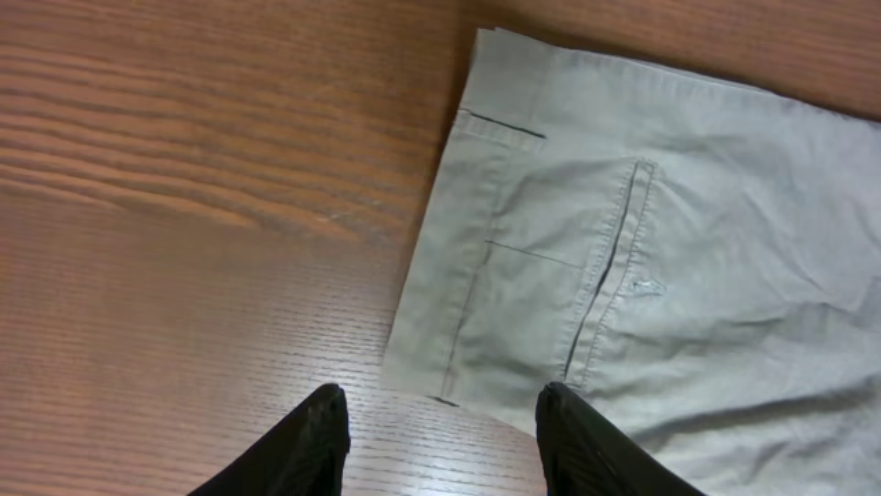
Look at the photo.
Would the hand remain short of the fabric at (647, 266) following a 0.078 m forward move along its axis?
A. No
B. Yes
B. Yes

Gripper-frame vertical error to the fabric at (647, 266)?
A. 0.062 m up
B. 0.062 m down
B. 0.062 m down

